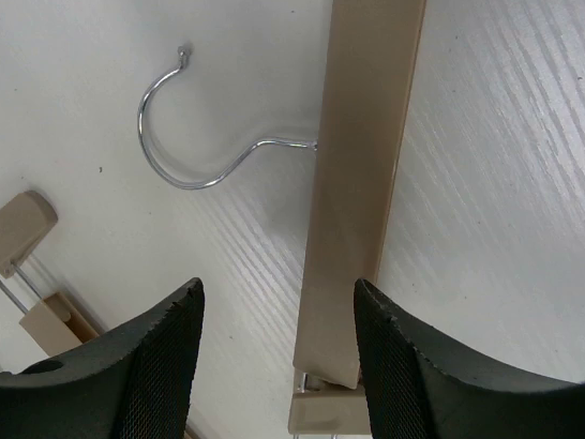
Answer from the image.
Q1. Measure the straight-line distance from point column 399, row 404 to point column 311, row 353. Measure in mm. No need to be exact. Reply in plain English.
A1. Around 87 mm, point to point.

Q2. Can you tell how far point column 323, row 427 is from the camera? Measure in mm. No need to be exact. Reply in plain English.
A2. Around 176 mm.

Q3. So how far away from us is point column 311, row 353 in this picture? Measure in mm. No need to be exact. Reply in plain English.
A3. 174 mm or so.

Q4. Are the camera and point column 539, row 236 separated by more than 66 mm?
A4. yes

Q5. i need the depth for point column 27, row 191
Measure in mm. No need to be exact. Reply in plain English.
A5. Somewhere near 197 mm.

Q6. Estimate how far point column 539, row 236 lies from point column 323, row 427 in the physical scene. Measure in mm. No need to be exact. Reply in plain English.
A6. Around 115 mm, point to point.

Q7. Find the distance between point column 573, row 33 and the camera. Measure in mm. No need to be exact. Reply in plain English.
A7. Looks like 128 mm.

